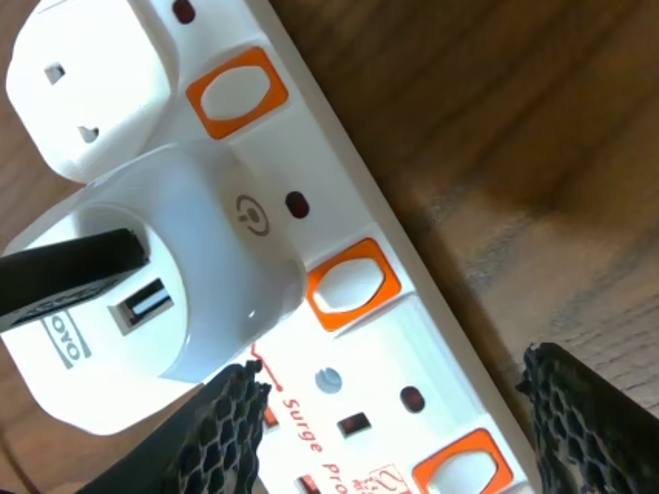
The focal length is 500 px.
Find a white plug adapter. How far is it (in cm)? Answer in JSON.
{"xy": [175, 321], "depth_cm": 9.3}
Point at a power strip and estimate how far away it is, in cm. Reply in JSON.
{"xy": [155, 31], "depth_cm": 11.9}
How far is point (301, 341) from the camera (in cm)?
12.3
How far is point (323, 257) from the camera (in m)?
0.120
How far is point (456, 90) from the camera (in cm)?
12.7
